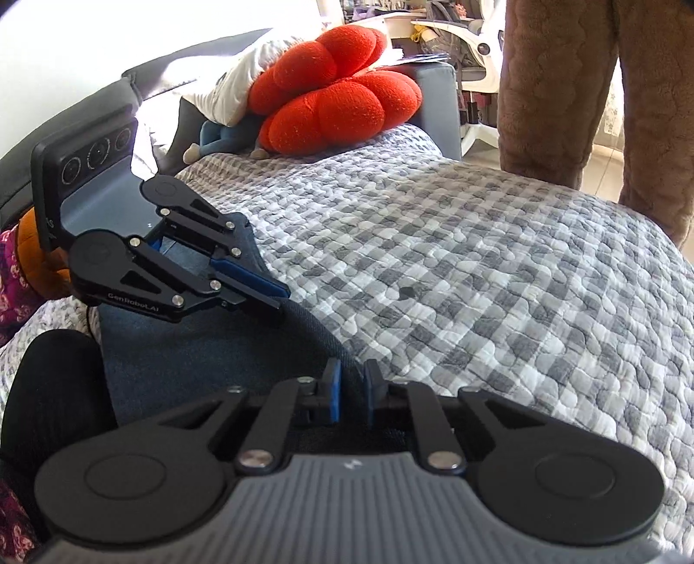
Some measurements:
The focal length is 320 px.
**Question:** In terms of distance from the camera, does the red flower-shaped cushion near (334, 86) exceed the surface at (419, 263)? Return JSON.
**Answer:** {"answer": true}

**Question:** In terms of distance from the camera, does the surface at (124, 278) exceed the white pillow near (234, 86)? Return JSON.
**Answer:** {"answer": false}

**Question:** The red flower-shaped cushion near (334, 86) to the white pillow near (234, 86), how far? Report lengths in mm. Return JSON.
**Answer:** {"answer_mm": 251}

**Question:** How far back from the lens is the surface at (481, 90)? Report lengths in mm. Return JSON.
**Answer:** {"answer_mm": 998}

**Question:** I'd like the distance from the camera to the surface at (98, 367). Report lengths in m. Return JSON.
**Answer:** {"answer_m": 0.263}

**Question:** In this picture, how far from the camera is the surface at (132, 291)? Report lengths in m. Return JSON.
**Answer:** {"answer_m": 0.147}

